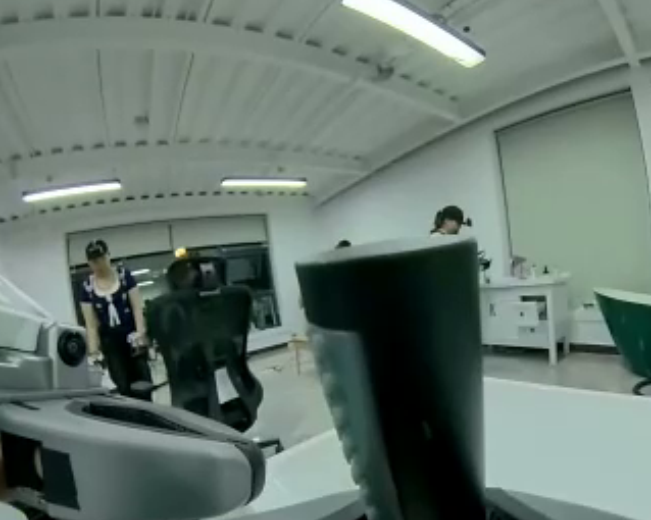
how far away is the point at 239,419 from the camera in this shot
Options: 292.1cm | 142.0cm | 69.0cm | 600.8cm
142.0cm
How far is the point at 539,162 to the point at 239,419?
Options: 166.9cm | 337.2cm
337.2cm
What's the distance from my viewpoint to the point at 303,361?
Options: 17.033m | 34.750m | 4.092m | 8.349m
4.092m
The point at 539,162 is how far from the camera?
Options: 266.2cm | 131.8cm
266.2cm
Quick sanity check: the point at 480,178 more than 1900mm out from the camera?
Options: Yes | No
Yes
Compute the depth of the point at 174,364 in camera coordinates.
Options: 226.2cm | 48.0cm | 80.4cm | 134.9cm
134.9cm
